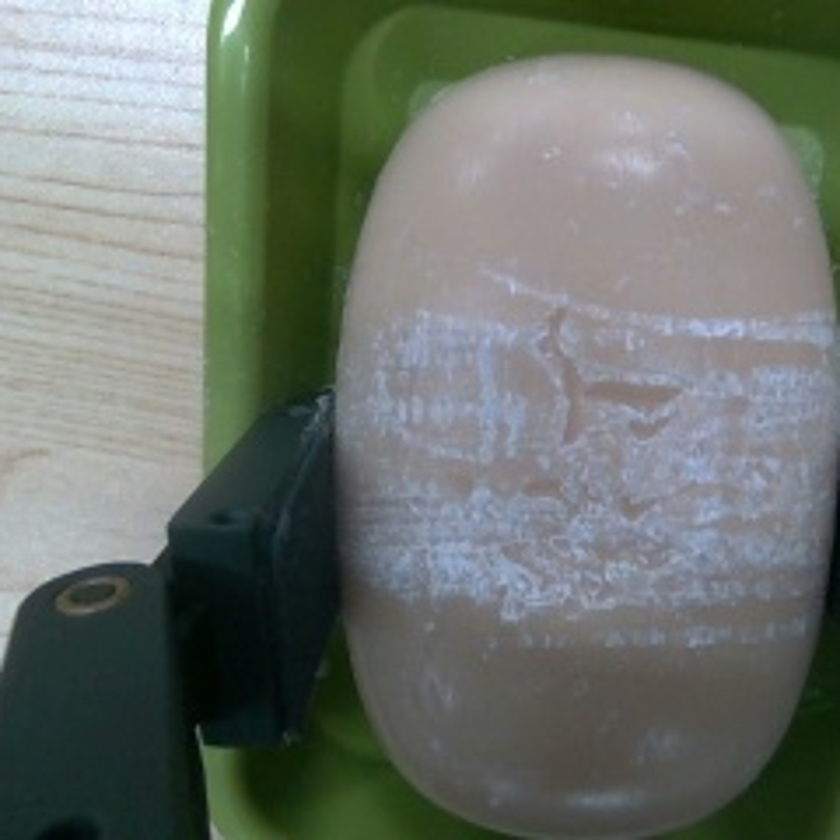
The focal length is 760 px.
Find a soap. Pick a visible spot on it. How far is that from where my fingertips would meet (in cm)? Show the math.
Where the fingertips would meet: pixel (590, 463), depth ≈ 11.2 cm
Soap: pixel (586, 439), depth ≈ 7.0 cm
Forward = object depth - fingertip depth = 7.0 - 11.2 = -4.2 cm
Right of the fingertips ≈ -0.4 cm
Down from the fingertips ≈ -0.5 cm
Straight-line distance = sqrt(forward^2 + right^2 + down^2) = sqrt((-4.2)^2 + (-0.4)^2 + (-0.5)^2) = 4.2 cm
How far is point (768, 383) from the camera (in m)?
0.072
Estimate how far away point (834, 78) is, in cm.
10.0
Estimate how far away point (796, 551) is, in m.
0.076
